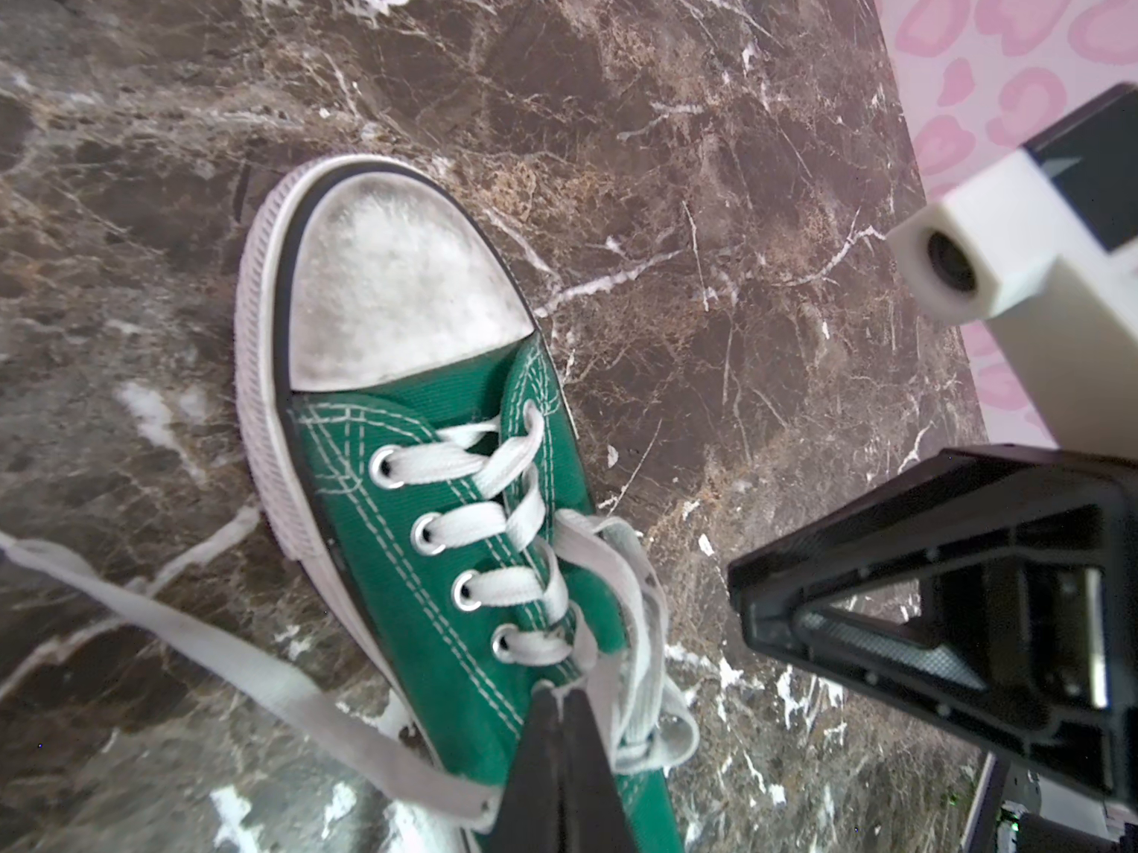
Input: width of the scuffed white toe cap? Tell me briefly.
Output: Maybe 52 mm.
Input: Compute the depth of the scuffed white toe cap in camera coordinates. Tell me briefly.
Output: Close to 121 mm.
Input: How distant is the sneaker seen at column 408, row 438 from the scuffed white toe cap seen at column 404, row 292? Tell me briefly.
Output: approx 33 mm
